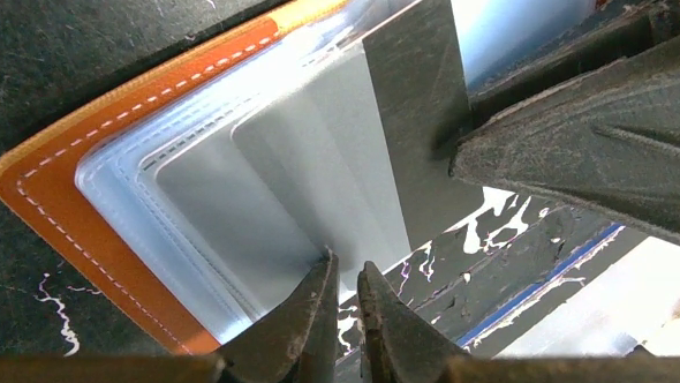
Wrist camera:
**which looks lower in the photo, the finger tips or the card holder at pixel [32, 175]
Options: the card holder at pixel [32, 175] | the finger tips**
the finger tips

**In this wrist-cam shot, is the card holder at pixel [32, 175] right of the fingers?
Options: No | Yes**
No

